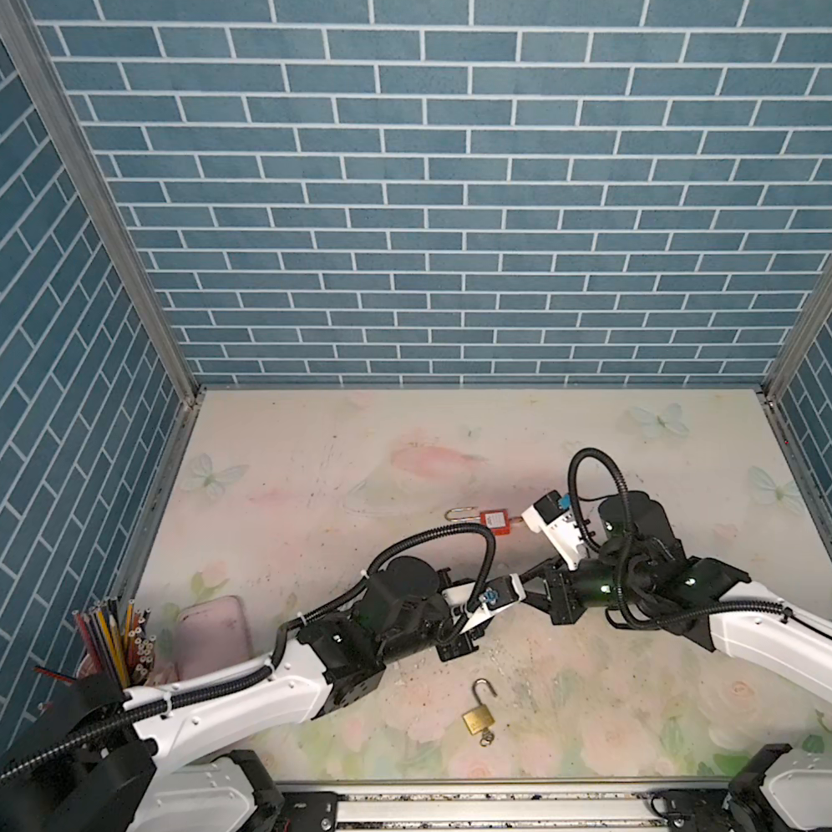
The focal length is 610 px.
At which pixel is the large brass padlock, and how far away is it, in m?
(479, 720), 0.842 m
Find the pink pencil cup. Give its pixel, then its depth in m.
(114, 628), 0.765 m
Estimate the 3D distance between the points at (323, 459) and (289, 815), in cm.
56.9
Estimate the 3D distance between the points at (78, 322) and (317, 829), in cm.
78.1
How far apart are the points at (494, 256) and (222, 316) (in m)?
0.514
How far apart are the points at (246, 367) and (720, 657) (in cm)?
99.3
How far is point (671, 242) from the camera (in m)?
1.027
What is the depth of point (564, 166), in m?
0.925
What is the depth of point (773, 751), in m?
0.679
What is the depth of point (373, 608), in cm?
61.9
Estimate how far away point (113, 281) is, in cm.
102.1
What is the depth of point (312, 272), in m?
1.066
